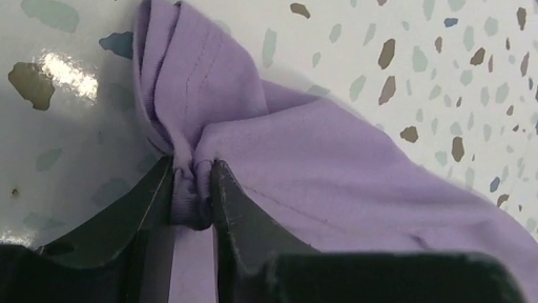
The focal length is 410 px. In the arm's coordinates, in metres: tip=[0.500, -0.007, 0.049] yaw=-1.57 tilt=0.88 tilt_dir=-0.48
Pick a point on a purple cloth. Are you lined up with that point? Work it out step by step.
Purple cloth: at (323, 170)
Spot straight below the gripper: (163, 152)
Offset right in the picture ~ 0.092 m
Offset up in the picture ~ -0.019 m
Picture right, in the arm's axes = (cos(yaw), sin(yaw)) = (cos(-1.57), sin(-1.57)) = (0.001, -1.000)
Picture up, in the arm's axes = (-sin(yaw), cos(yaw)) = (1.000, 0.001)
Move = offset right * picture right + offset up * picture up = 0.092 * (0.001, -1.000) + (-0.019) * (1.000, 0.001) = (-0.019, -0.092) m
Target = tip + move = (0.500, -0.007) + (-0.019, -0.092) = (0.481, -0.099) m
Length of the move = sqrt((-0.019)**2 + (-0.092)**2) = 0.094 m
Lined up (within 0.02 m)? 0.094 >= 0.02, so no
